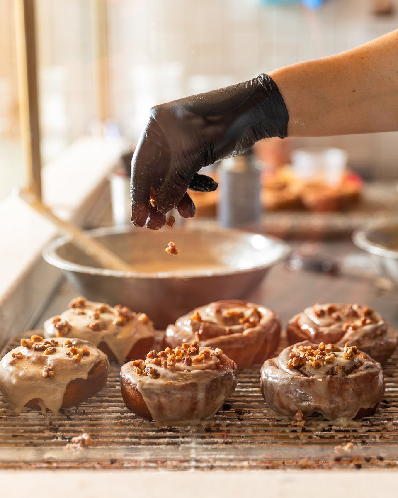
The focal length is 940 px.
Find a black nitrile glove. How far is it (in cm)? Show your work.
Location: (199, 144)
Opposite edges: (132, 198), (274, 83)
Size in pixels = √((274 − 132)² + (198 − 83)²) = 183 px
Actual size ≈ 16.8 cm
Depth = focal length × actual size ÷ size in pixels = 940 × 16.8 ÷ 183 = 86.3 cm
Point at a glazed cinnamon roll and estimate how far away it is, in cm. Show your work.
Location: (323, 382)
Opposite edges: (261, 378), (383, 385)
Size in pixels = √((383 − 261)² + (385 − 378)²) = 122 px
Actual size ≈ 11.2 cm
Depth = focal length × actual size ÷ size in pixels = 940 × 11.2 ÷ 122 = 86.3 cm
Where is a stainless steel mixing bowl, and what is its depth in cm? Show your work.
Location: (166, 271)
Opposite edges: (50, 263), (285, 257)
Size in pixels = √((285 − 50)² + (263 − 257)²) = 235 px
Actual size ≈ 27.1 cm
Depth = focal length × actual size ÷ size in pixels = 940 × 27.1 ÷ 235 = 108.4 cm
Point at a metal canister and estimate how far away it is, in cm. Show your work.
Location: (239, 192)
Opposite edges: (239, 156), (239, 227)
Size in pixels = 227 − 156 = 71 px
Actual size ≈ 10.4 cm
Depth = focal length × actual size ÷ size in pixels = 940 × 10.4 ÷ 71 = 137.7 cm
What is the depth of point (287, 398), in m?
0.85
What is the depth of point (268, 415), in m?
0.86
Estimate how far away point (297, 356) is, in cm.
87.3
